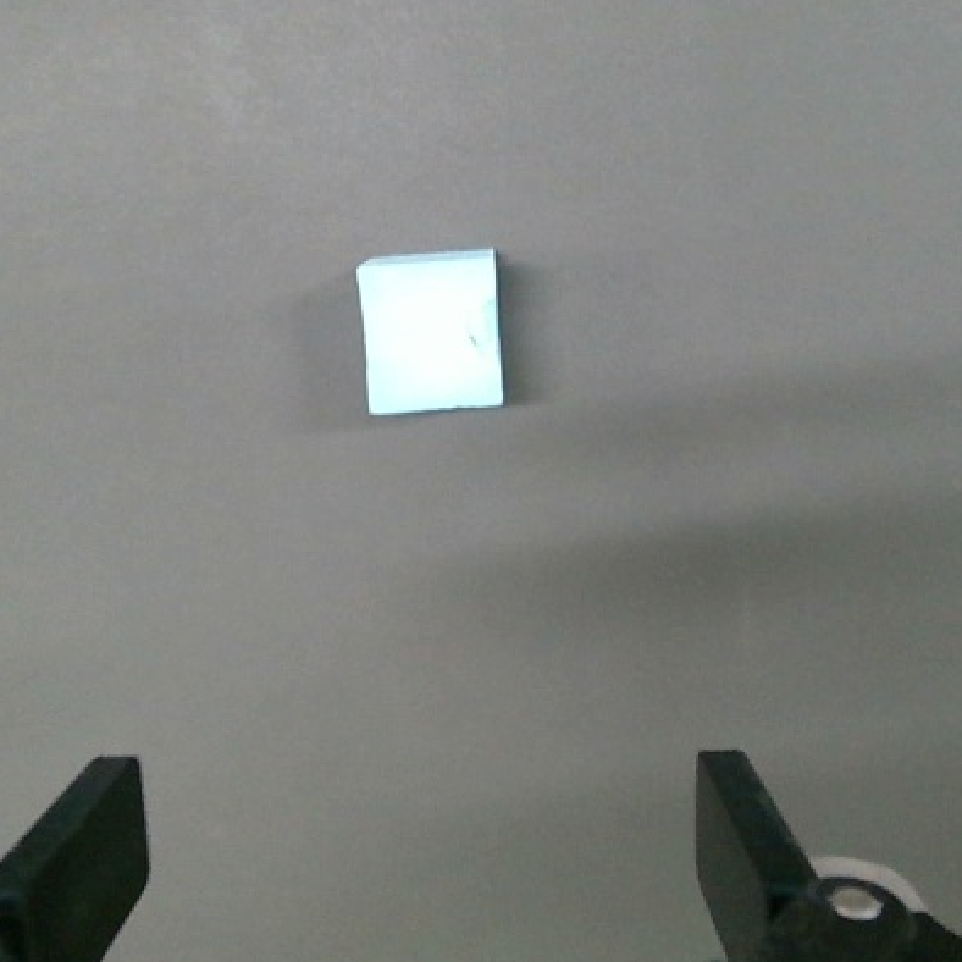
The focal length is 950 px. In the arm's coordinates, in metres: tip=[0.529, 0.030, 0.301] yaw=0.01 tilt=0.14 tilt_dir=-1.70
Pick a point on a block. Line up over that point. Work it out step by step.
Block: pixel (430, 306)
Going straight down, the gripper lands at: (474, 439)
Gap right in the image ≈ -0.015 m
Gap up in the image ≈ 0.069 m
Image right, in the arm's axes = (cos(yaw), sin(yaw)) = (cos(0.01), sin(0.01)) = (1.000, 0.010)
Image up, in the arm's axes = (-sin(yaw), cos(yaw)) = (-0.010, 1.000)
Move = gap right × image right + gap up × image up = -0.015 × (1.000, 0.010) + 0.069 × (-0.010, 1.000) = (-0.016, 0.069) m
Target = tip + move = (0.529, 0.030) + (-0.016, 0.069) = (0.513, 0.099) m
Distance to move = √((-0.016)² + 0.069²) = 0.071 m
Lined up before moving (within 0.02 m)? 0.071 ≥ 0.02, so no
